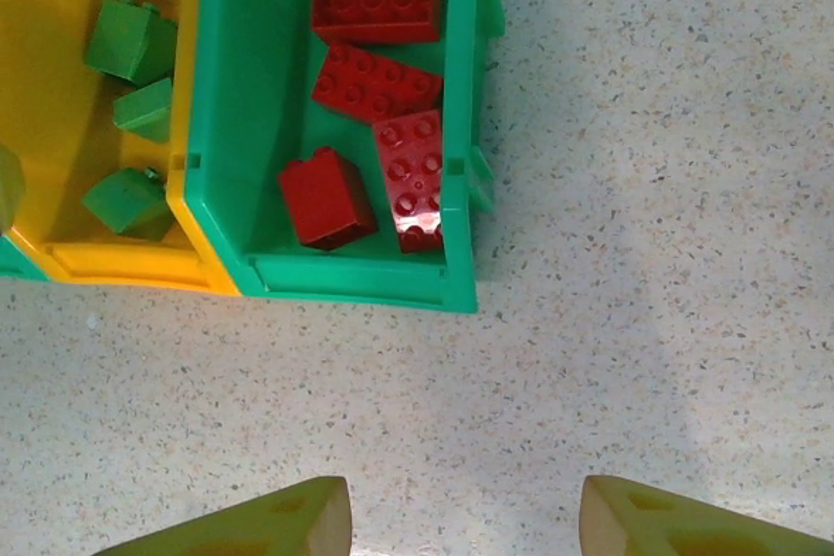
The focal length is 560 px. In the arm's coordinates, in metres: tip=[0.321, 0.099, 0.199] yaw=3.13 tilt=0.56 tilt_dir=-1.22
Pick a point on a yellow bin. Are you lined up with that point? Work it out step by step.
Yellow bin: pixel (58, 128)
Where the gripper would land: (544, 389)
Gap right in the image ≈ -0.250 m
Gap up in the image ≈ 0.139 m
Image right, in the arm's axes = (cos(yaw), sin(yaw)) = (cos(3.13), sin(3.13)) = (-1.000, 0.012)
Image up, in the arm's axes = (-sin(yaw), cos(yaw)) = (-0.012, -1.000)
Move = gap right * image right + gap up * image up = -0.250 * (-1.000, 0.012) + 0.139 * (-0.012, -1.000) = (0.248, -0.142) m
New position = tip + move = (0.321, 0.099) + (0.248, -0.142) = (0.569, -0.043) m
Distance to move = sqrt(0.248^2 + (-0.142)^2) = 0.286 m
Lined up (within 0.02 m)? 0.286 >= 0.02, so no
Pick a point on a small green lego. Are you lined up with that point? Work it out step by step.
Small green lego: pixel (134, 43)
Where the gripper would land: (544, 389)
Gap right in the image ≈ -0.209 m
Gap up in the image ≈ 0.185 m
Image right, in the arm's axes = (cos(yaw), sin(yaw)) = (cos(3.13), sin(3.13)) = (-1.000, 0.012)
Image up, in the arm's axes = (-sin(yaw), cos(yaw)) = (-0.012, -1.000)
Move = gap right * image right + gap up * image up = -0.209 * (-1.000, 0.012) + 0.185 * (-0.012, -1.000) = (0.207, -0.188) m
New position = tip + move = (0.321, 0.099) + (0.207, -0.188) = (0.528, -0.089) m
Distance to move = sqrt(0.207^2 + (-0.188)^2) = 0.280 m
Lined up (within 0.02 m)? 0.280 >= 0.02, so no
